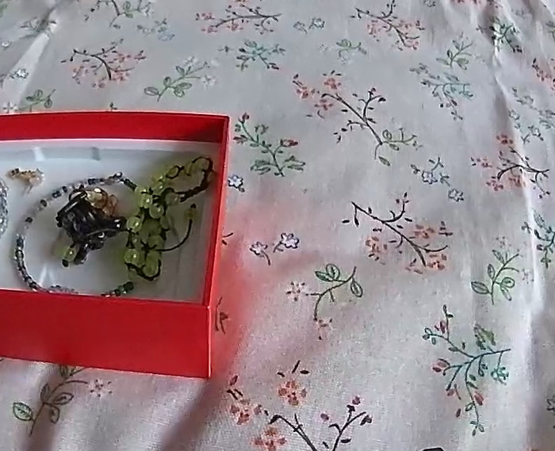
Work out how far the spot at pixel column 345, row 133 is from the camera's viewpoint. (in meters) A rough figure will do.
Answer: 0.28
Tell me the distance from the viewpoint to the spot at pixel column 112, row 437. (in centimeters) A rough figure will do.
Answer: 17
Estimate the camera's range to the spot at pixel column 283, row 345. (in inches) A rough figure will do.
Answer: 8
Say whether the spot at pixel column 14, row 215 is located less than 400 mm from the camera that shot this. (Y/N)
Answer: Y
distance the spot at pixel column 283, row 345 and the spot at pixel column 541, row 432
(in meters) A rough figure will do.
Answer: 0.13
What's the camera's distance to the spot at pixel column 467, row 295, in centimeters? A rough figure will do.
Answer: 22
